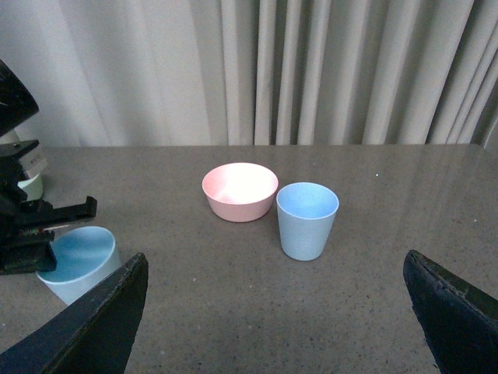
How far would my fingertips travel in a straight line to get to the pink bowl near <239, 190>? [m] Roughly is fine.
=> 0.45 m
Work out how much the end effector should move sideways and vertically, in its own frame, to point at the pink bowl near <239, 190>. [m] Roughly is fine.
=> left by 0.03 m, down by 0.20 m
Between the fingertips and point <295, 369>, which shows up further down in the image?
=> point <295, 369>
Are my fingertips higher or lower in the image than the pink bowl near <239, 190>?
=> lower
